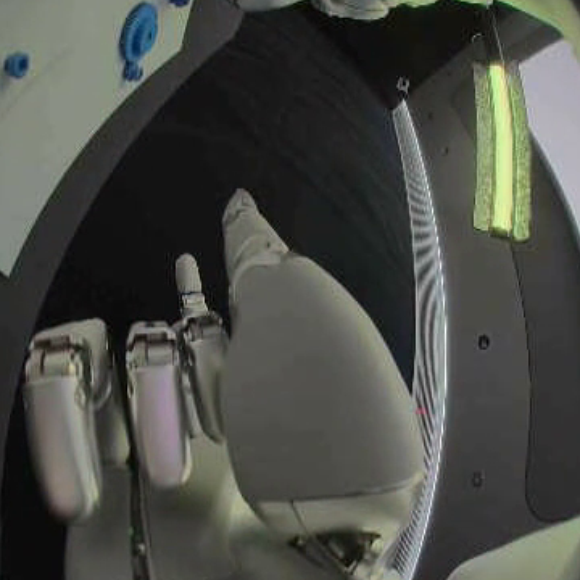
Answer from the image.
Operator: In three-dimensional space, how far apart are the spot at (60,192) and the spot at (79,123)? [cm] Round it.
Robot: around 7 centimetres
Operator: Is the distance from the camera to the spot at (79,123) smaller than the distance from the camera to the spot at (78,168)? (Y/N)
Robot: Y
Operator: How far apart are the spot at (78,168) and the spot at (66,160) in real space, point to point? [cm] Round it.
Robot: around 4 centimetres
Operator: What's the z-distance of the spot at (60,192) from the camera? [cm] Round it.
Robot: around 15 centimetres
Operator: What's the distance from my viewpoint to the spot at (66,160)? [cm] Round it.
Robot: around 14 centimetres
